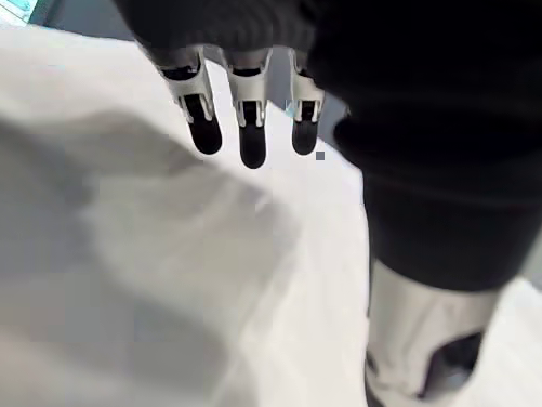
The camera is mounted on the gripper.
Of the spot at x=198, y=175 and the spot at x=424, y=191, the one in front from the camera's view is the spot at x=424, y=191.
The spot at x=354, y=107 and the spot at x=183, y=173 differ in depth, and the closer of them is the spot at x=354, y=107.
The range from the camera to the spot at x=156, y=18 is 80mm.
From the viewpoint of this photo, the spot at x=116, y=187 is 142mm away.
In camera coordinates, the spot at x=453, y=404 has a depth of 150mm.
